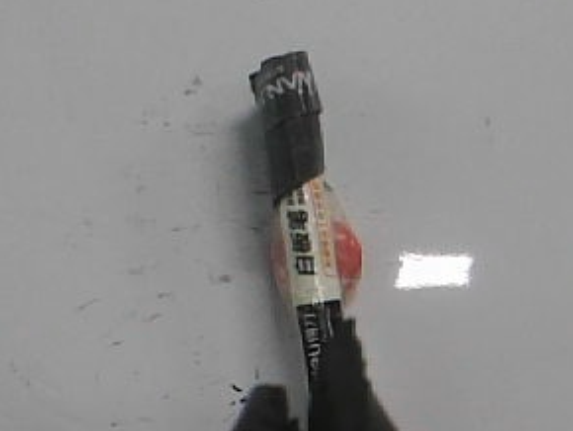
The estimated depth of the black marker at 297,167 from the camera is 305 mm.
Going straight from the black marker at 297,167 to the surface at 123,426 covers 106 mm.
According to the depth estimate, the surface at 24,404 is 329 mm from the camera.
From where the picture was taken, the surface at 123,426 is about 326 mm away.
